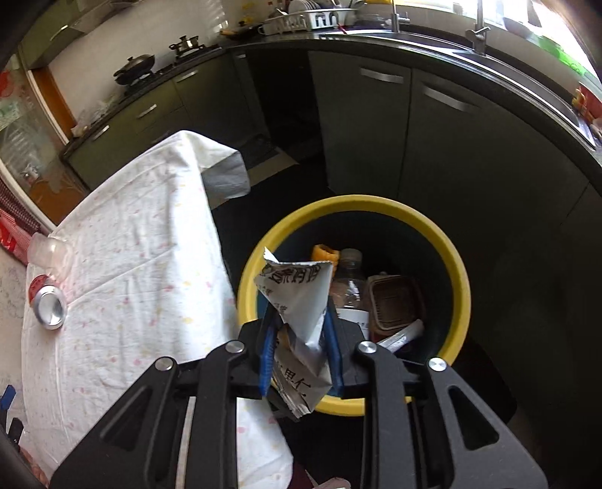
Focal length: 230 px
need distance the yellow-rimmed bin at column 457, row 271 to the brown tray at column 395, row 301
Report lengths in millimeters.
Roughly 103 millimeters
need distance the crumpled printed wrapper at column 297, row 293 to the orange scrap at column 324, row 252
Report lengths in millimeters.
Roughly 173 millimeters
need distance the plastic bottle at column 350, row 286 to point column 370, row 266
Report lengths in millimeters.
Roughly 56 millimeters
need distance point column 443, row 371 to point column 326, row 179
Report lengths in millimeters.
Roughly 1066 millimeters
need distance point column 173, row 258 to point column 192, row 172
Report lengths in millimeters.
Roughly 148 millimeters
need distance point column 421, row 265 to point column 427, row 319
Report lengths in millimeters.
Roughly 67 millimeters
